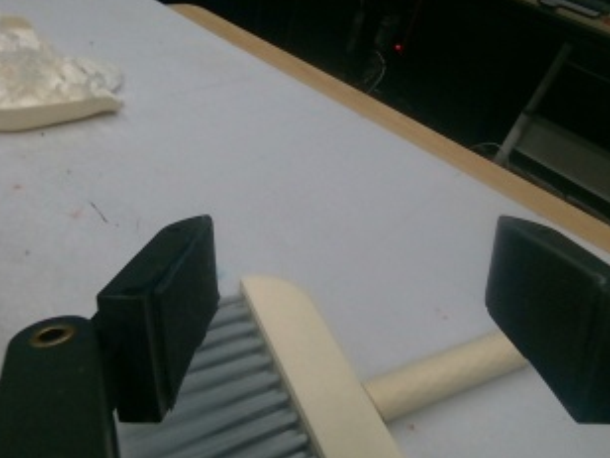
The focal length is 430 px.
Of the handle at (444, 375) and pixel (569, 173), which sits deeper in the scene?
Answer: Pixel (569, 173) is the more distant one.
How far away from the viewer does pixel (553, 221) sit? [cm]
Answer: Roughly 40.4cm.
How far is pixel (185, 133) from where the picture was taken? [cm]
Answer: Estimated at 35.4cm.
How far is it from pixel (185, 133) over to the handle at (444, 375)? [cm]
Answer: That's roughly 26.7cm.
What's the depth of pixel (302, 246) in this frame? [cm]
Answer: That's 28.3cm.
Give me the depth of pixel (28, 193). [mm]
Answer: Somewhere near 267mm.
